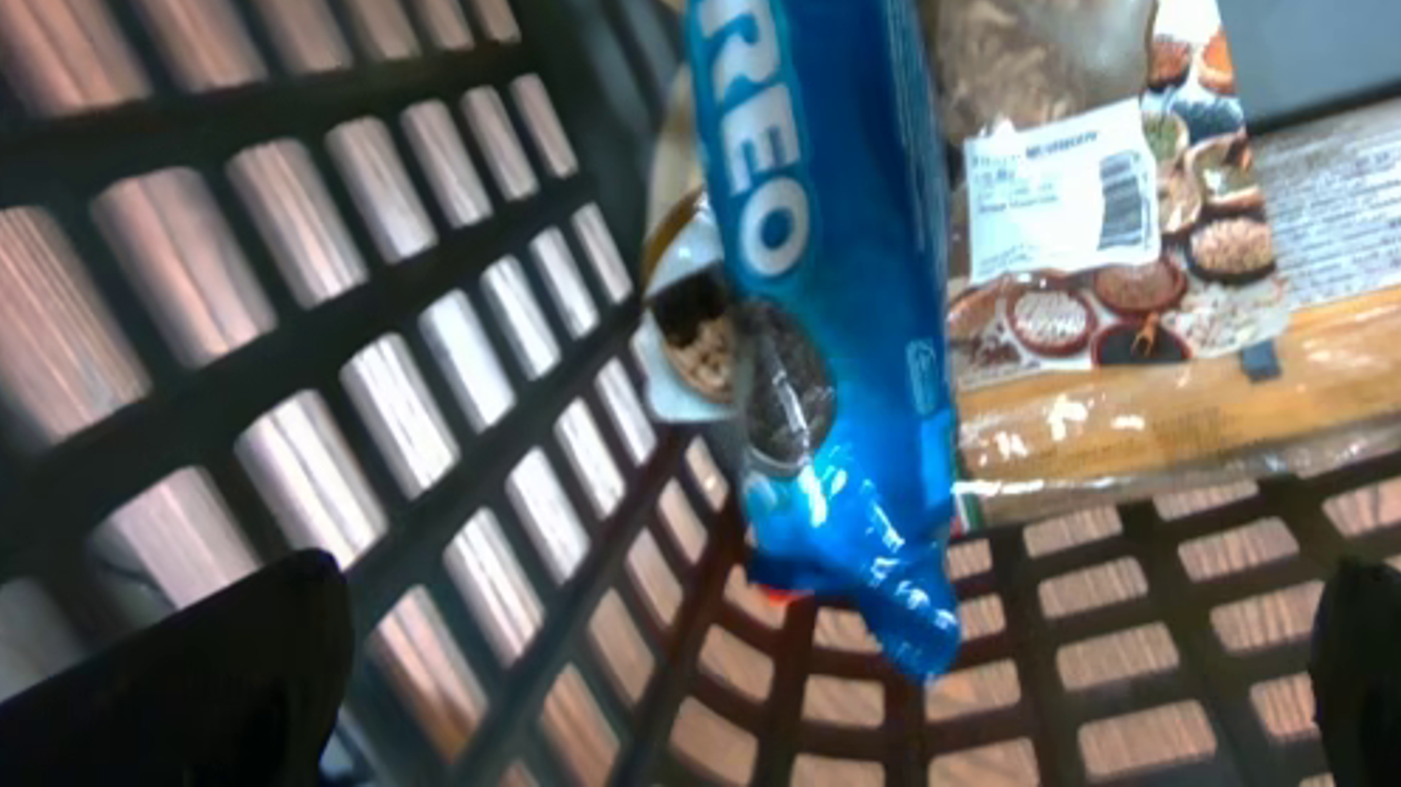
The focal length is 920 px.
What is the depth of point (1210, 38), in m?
0.216
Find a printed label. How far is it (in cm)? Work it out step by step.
Location: (1044, 170)
Opposite edges: (969, 203), (1154, 180)
Size in pixels = √((1154 - 969)² + (203 - 180)²) = 186 px
Real size ≈ 4.5 cm
Distance = focal length × real size / size in pixels = 920 × 4.5 / 186 = 22.3 cm
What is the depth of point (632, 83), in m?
0.250
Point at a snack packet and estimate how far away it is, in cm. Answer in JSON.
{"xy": [818, 136], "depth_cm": 17.2}
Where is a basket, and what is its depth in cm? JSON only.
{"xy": [291, 66], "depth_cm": 17.4}
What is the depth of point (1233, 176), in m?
0.221
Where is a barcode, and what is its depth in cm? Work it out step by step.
Location: (1126, 193)
Opposite edges: (1125, 244), (1128, 154)
Size in pixels = √((1128 - 1125)² + (244 - 154)²) = 90 px
Real size ≈ 2.1 cm
Distance = focal length × real size / size in pixels = 920 × 2.1 / 90 = 21.5 cm
